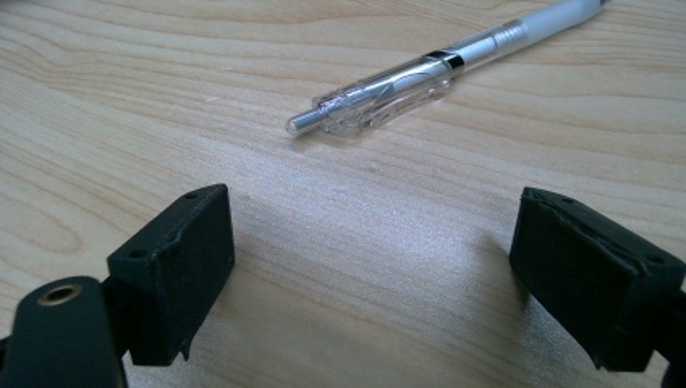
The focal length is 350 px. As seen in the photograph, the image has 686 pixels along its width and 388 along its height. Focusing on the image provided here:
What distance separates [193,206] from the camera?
0.070 meters

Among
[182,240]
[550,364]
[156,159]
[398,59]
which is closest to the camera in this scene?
[182,240]

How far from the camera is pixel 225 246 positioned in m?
0.092

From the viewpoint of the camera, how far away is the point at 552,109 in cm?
12.5

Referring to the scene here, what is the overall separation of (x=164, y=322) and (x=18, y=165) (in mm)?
100

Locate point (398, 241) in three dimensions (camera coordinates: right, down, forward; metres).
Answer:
(0.016, 0.014, 0.102)

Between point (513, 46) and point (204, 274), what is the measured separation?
13.2cm

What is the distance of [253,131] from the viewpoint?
120 millimetres

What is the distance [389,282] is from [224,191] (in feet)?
0.163

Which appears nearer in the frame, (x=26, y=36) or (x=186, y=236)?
(x=186, y=236)

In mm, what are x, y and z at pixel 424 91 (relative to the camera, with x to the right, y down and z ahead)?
(29, -36, 124)

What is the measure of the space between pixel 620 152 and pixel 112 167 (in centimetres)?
16.8

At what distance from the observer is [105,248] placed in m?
0.101

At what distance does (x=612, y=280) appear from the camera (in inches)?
2.42

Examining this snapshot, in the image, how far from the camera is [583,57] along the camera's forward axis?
137mm

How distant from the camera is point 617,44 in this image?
141mm

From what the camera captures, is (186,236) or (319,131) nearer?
(186,236)

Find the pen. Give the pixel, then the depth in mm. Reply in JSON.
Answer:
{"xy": [421, 76], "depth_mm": 120}
